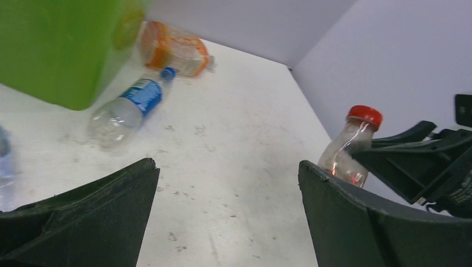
Query: In a straight line, how far is the red-capped bottle from the fingertips in m? Just the number.
Result: 0.209
Query: do i go right to grab the red cap?
Result: Yep.
Query: how far do the fingers have to go forward to get to the red cap
(Unit: m) Just the number.
Result: 0.131
